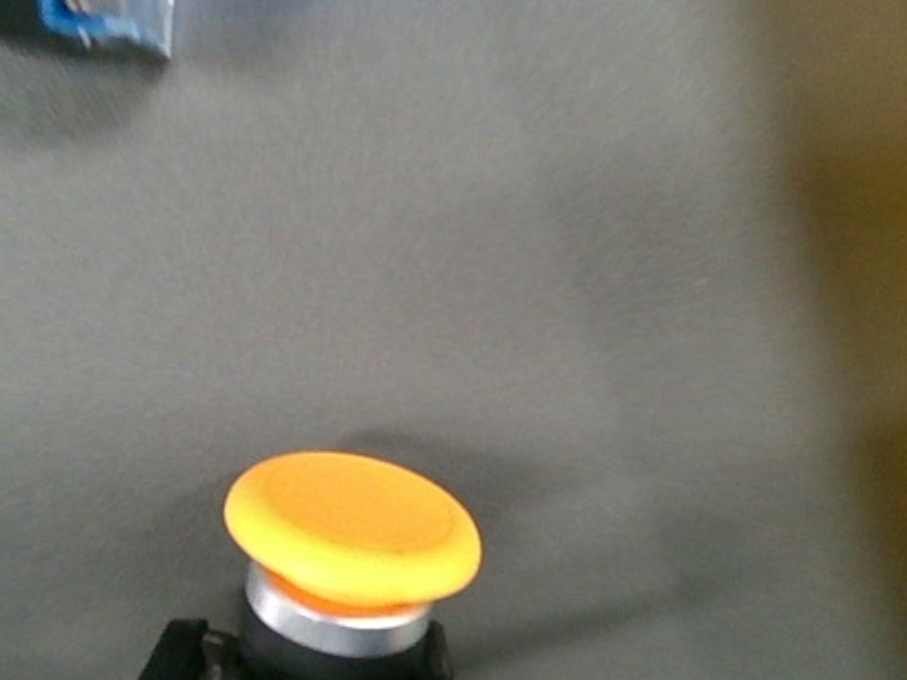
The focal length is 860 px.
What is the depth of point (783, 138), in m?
0.15
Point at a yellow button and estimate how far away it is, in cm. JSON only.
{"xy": [352, 530], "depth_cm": 13.5}
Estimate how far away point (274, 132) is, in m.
0.15
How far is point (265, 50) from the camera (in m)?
0.14
